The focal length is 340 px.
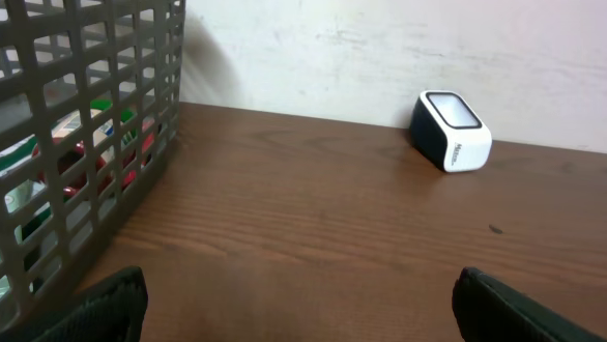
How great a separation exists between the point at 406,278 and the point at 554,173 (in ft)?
1.33

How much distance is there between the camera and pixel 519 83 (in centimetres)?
59.4

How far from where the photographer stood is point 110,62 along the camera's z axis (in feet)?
0.77

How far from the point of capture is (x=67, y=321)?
0.06 metres

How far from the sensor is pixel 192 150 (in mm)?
465

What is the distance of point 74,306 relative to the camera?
0.07 m

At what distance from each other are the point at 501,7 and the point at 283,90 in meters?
0.37

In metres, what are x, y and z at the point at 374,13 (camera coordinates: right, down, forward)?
(0.112, -0.249, 0.530)

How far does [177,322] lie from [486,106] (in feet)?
2.00

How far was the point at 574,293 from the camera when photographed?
1.102 ft

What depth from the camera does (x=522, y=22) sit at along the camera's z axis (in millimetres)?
539

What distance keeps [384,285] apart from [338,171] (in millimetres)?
193

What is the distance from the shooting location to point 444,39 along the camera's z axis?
553mm

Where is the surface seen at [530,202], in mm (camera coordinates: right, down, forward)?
(317, 44, 472)

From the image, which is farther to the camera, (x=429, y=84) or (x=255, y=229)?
(x=429, y=84)

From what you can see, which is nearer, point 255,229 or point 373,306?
point 373,306

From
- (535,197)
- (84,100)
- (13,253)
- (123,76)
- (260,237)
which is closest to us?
(13,253)

